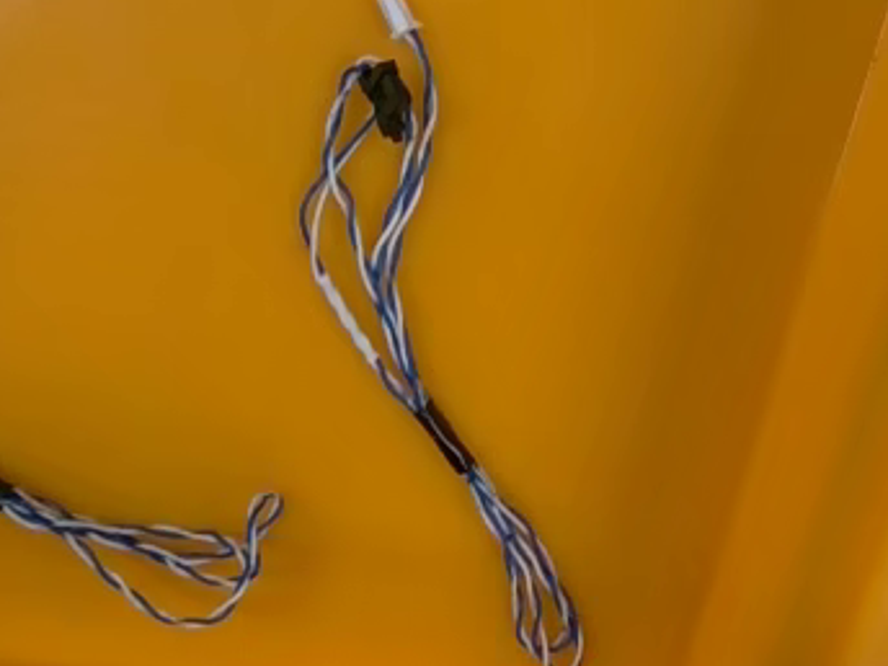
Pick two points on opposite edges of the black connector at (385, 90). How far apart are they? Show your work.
Real size ≈ 1.4 cm
Endpoints: (374, 64), (406, 138)
Size in pixels = √((406 − 374)² + (138 − 64)²) = 81 px
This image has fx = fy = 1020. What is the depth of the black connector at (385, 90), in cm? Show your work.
Distance from the camera = focal length × real size / size in pixels = 1020 × 1.4 / 81 = 17.6 cm
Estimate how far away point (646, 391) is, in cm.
22.4
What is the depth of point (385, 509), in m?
0.228
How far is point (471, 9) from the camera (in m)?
0.195
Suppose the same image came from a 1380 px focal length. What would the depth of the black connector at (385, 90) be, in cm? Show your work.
Distance from the camera = focal length × real size / size in pixels = 1380 × 1.4 / 81 = 23.9 cm
